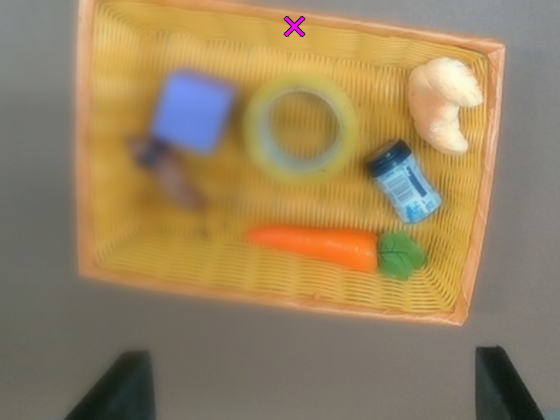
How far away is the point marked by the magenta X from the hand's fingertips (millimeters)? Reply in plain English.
Roughly 389 mm.

